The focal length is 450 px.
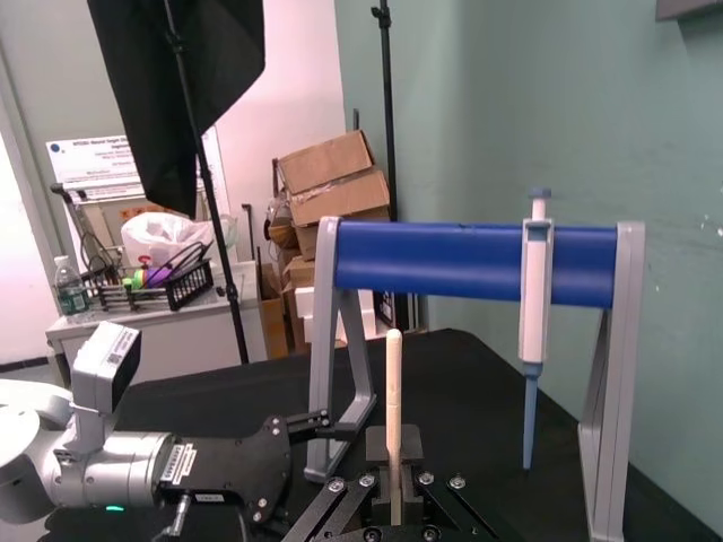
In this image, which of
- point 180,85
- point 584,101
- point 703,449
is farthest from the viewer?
point 180,85

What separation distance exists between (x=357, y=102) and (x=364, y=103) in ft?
0.403

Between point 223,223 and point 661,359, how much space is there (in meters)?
1.160

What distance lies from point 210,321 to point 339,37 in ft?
6.431

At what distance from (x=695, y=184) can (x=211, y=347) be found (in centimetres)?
113.7

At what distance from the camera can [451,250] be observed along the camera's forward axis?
1.370ft

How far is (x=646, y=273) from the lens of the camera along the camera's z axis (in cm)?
74.7

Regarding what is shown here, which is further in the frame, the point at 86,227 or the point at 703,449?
the point at 86,227

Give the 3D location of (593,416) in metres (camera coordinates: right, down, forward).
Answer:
(0.258, 0.156, 0.500)

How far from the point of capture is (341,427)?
38.1 centimetres

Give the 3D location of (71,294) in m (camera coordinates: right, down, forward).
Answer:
(-0.798, 0.043, 1.197)

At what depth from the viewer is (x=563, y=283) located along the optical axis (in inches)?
15.17

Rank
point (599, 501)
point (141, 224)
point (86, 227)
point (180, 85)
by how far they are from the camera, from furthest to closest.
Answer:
point (86, 227)
point (141, 224)
point (180, 85)
point (599, 501)

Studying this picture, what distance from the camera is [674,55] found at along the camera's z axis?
64.7 centimetres

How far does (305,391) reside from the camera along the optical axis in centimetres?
66.2

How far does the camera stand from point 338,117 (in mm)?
2625

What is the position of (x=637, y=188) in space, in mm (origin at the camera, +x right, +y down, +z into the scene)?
(454, -151, 737)

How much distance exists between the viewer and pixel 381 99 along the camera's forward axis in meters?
1.950

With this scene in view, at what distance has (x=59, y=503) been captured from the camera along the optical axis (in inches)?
13.20

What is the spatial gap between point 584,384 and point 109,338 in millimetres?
922

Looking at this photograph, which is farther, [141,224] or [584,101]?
[141,224]

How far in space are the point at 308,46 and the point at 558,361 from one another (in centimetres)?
224.3

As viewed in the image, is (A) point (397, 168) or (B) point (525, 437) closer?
(B) point (525, 437)
